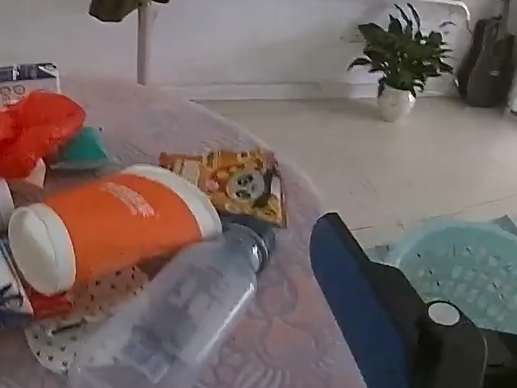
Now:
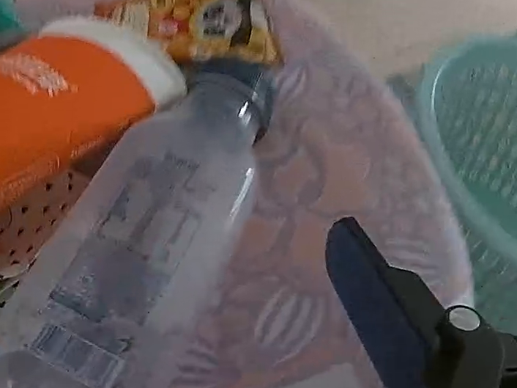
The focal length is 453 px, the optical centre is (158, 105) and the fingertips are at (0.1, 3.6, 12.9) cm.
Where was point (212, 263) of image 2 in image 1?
[217, 337]
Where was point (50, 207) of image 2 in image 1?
[116, 286]
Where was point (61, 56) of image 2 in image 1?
[151, 193]
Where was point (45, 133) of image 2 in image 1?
[136, 240]
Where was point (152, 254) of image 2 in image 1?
[194, 315]
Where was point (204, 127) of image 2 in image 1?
[229, 255]
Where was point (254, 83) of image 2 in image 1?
[264, 235]
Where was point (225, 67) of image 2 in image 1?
[247, 221]
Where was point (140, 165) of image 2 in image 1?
[191, 268]
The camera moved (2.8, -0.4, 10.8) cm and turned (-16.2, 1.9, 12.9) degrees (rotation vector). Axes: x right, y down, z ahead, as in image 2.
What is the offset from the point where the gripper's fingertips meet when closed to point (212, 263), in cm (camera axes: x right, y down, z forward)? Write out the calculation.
In image 1: (217, 337)
Lens distortion: too large to triangulate
Depth ≈ 13.0 cm
Right of the camera ≈ 1.6 cm
Down from the camera ≈ 4.8 cm
Offset = (right, down, depth) - fingertips = (1.6, 4.8, 13.0) - (0.1, 3.6, 12.9) = (1.5, 1.2, 0.1) cm
If I closed now, would that point be between the fingertips? maybe
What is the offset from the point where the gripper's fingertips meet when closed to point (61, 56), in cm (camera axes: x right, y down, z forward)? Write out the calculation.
In image 1: (151, 193)
Lens distortion: small
With the camera's turn undone = (151, 193) rotated by (16.2, -1.9, -12.9) degrees = (141, 66)
Shift in x = 141 - 61 = 80 px
Pixels from centre = 141 - 158 = -17 px
Depth = (focal length × move right - pixels from centre × move ahead) / shift = (453 × 2.8 - (-17) × 10.8) / 80 = (1268.4 - (-183.6)) / 80 = 1452 / 80 = 18.1 cm
Right of the camera = (x - centre x) × depth / focal length = (61 - 158) × 18.1 / 453 = -3.9 cm
Down from the camera = (y - centre y) × depth / focal length = (56 - 105) × 18.1 / 453 = -2.0 cm
Offset = (right, down, depth) - fingertips = (-3.9, -2.0, 18.1) - (0.1, 3.6, 12.9) = (-4.0, -5.6, 5.2) cm
If I closed now, would that point be between the fingertips? no
